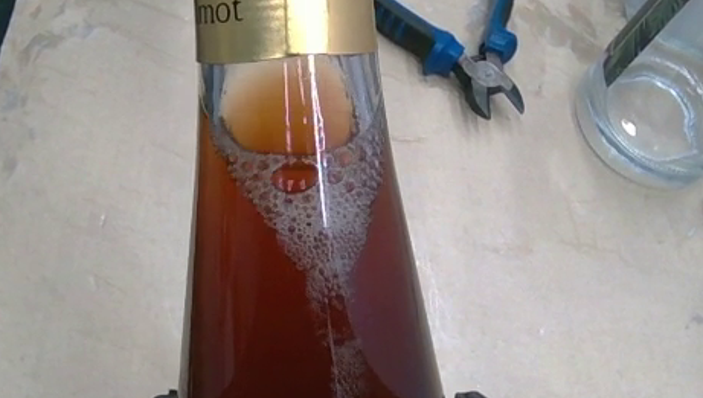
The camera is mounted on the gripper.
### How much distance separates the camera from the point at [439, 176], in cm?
35.3 cm

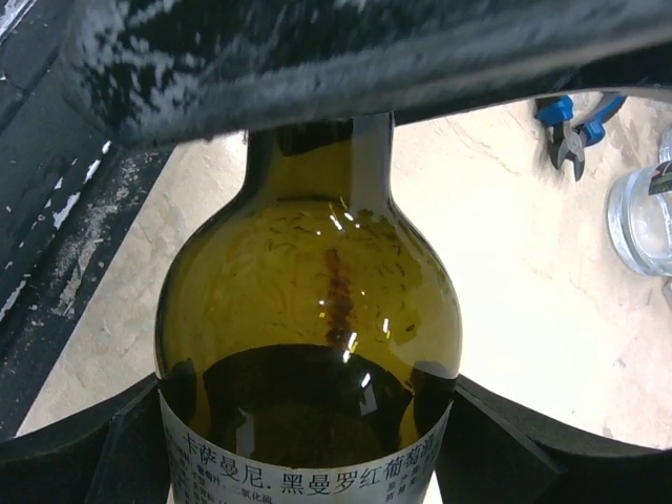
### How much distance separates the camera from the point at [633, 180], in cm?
38.1 cm

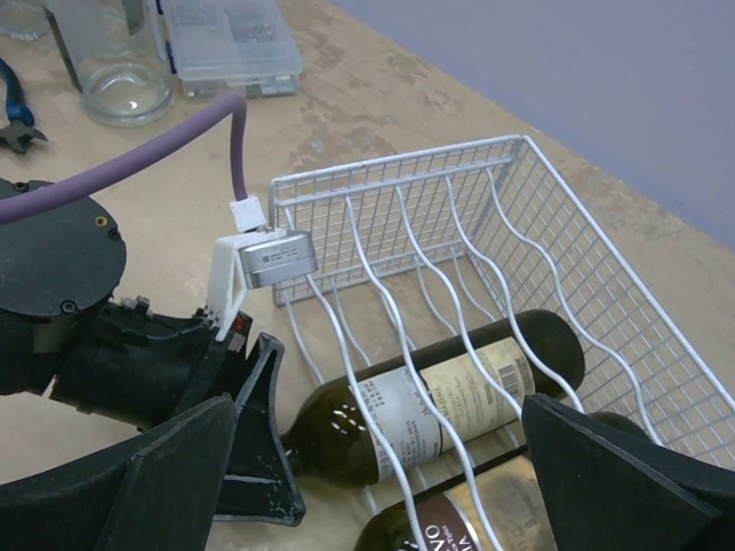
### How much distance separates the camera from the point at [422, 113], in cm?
61.8 cm

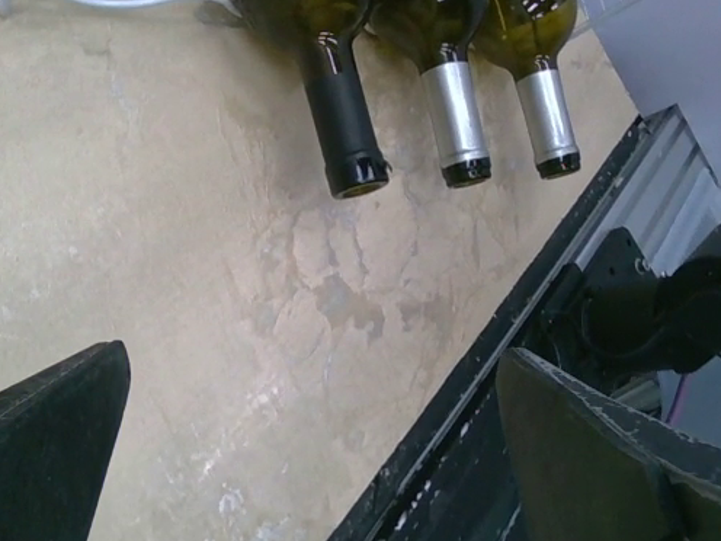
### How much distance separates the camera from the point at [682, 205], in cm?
60.0 cm

